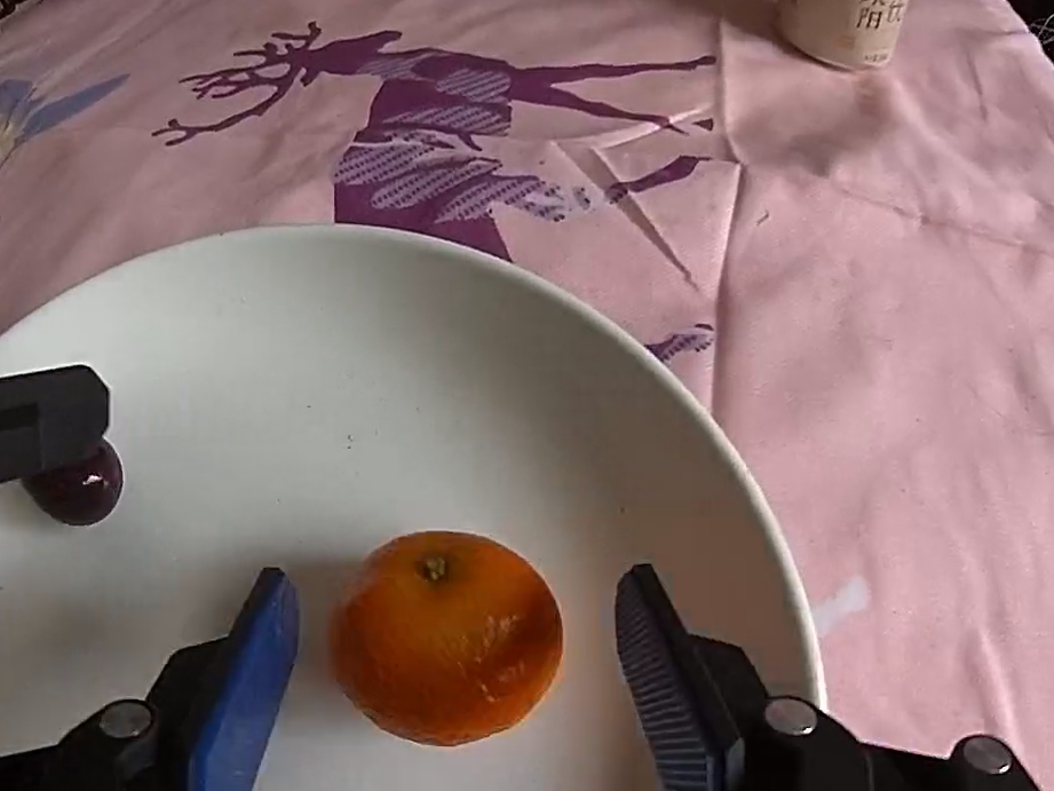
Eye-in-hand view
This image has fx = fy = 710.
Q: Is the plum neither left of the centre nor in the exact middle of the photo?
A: no
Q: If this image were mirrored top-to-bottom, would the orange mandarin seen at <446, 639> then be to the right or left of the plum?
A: right
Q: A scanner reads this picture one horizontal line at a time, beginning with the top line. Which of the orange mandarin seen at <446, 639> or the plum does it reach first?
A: the plum
